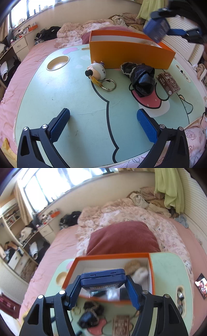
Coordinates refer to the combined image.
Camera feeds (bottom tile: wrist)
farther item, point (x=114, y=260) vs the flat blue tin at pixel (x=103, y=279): point (x=114, y=260)
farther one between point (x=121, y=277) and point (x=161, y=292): point (x=161, y=292)
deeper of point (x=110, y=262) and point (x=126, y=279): point (x=110, y=262)
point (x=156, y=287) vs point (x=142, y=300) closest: point (x=142, y=300)
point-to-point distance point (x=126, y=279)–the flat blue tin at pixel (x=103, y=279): 2.8 centimetres
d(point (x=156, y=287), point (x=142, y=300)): 17.8 centimetres
